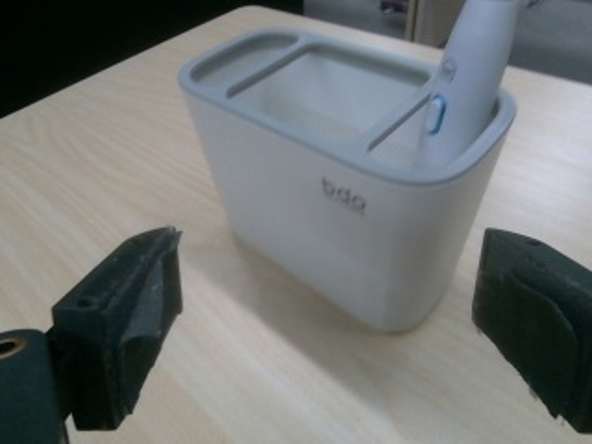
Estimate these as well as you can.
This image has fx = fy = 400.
- How much farther into the scene does the point at (520, 41) lie than the toothbrush handle at (465, 78)? In meters, please. Digits only.
= 1.544
- How far away from the viewer does the point at (97, 76) sit? In meters, please. Digits only.
= 0.455
- Compute the depth of the tub at (333, 197) in camera coordinates. In meters, please. Digits only.
= 0.159
- is the point at (319, 65) behind the point at (91, 234) depth-wise
= No
- Estimate how far from the lens the point at (106, 272) is. In meters, please. Digits only.
= 0.074
- From the camera, how far is the point at (496, 246)? In meters, please. Digits only.
= 0.090
- Please tell me the depth of the point at (254, 180) as seen from the camera. In meters, please. Digits only.
= 0.201
- distance the point at (496, 246) and the tub at (333, 197)
In meters, please. Digits only.
= 0.077
